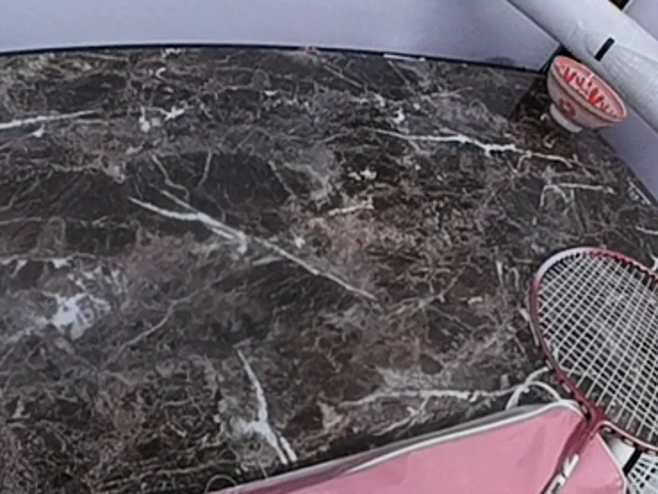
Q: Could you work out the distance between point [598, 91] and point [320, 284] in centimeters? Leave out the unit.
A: 55.2
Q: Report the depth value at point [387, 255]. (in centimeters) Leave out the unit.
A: 43.2
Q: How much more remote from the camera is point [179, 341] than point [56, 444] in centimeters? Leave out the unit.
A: 6.3
